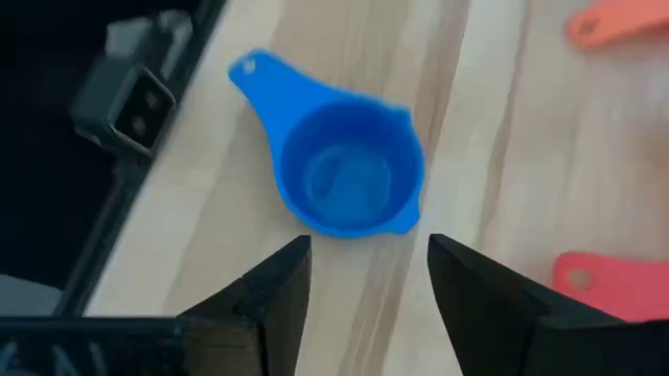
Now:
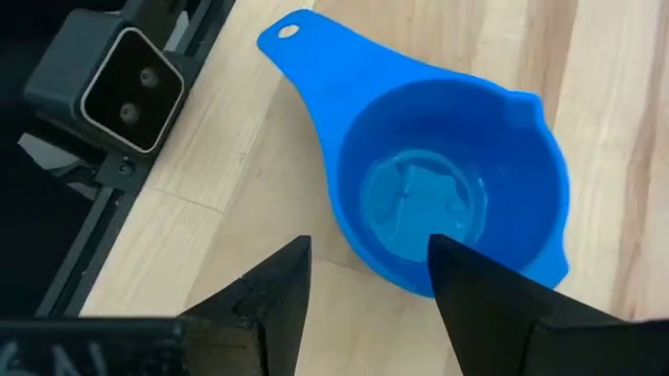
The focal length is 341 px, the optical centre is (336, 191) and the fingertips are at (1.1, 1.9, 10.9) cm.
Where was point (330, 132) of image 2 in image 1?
[278, 140]
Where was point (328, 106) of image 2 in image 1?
[275, 121]
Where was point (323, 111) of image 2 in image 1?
[271, 125]
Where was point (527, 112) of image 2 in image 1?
[401, 122]
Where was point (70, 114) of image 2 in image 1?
[103, 127]
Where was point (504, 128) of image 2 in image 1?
[389, 132]
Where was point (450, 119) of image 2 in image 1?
[358, 125]
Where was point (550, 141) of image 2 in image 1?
[414, 139]
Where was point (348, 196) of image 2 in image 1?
[293, 185]
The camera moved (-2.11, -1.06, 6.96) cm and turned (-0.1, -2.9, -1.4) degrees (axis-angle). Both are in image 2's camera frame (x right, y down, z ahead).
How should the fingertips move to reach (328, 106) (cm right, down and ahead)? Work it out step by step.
Same point in image 1: (275, 121)
Lens distortion: small
Corrected for the turn = (275, 121) rotated by (0.1, 2.9, 1.4) degrees = (294, 120)
Shift in x = 294 - 328 = -34 px
Pixels from centre = 294 - 336 = -42 px
Depth = (focal length · move right - pixels from centre · move ahead) / shift = (341 · (-2.11) - (-42) · 6.96) / (-34) = (-719.51 - (-292.32)) / (-34) = -427.19 / (-34) = 12.6 cm
Right of the camera = (x - centre x) · depth / focal length = (328 - 336) · 12.6 / 341 = -0.3 cm
Down from the camera = (y - centre y) · depth / focal length = (106 - 191) · 12.6 / 341 = -3.1 cm
Offset = (right, down, depth) - fingertips = (-0.3, -3.1, 12.6) - (1.1, 1.9, 10.9) = (-1.4, -5.0, 1.7) cm
Between the fingers? no
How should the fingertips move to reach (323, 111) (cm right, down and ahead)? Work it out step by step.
Same point in image 1: (271, 125)
Lens distortion: small
Corrected for the turn = (271, 125) rotated by (0.1, 2.9, 1.4) degrees = (290, 124)
Shift in x = 290 - 323 = -33 px
Pixels from centre = 290 - 336 = -46 px
Depth = (focal length · move right - pixels from centre · move ahead) / shift = (341 · (-2.11) - (-46) · 6.96) / (-33) = (-719.51 - (-320.16)) / (-33) = -399.35 / (-33) = 12.1 cm
Right of the camera = (x - centre x) · depth / focal length = (323 - 336) · 12.1 / 341 = -0.5 cm
Down from the camera = (y - centre y) · depth / focal length = (111 - 191) · 12.1 / 341 = -2.8 cm
Offset = (right, down, depth) - fingertips = (-0.5, -2.8, 12.1) - (1.1, 1.9, 10.9) = (-1.6, -4.7, 1.2) cm
Between the fingers? no
